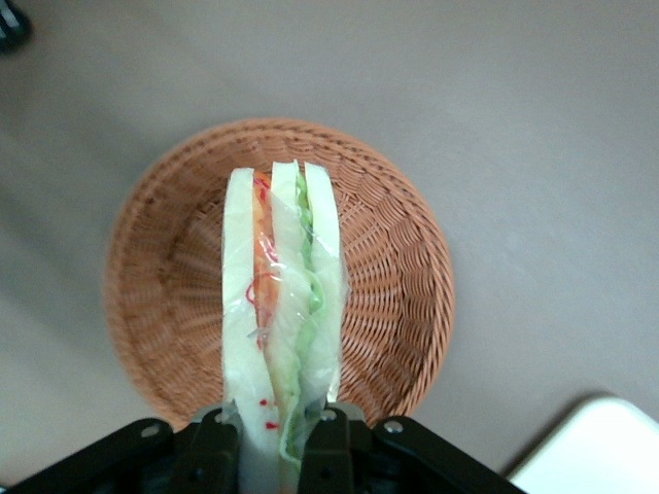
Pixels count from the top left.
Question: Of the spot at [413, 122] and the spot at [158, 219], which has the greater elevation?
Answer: the spot at [158, 219]

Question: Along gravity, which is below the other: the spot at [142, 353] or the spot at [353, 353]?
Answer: the spot at [353, 353]

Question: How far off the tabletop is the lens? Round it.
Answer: around 37 cm

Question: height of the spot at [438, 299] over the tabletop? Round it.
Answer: around 5 cm

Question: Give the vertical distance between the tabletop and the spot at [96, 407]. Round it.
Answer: around 0 cm

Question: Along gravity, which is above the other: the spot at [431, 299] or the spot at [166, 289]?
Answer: the spot at [431, 299]

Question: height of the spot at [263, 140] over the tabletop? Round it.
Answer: around 5 cm

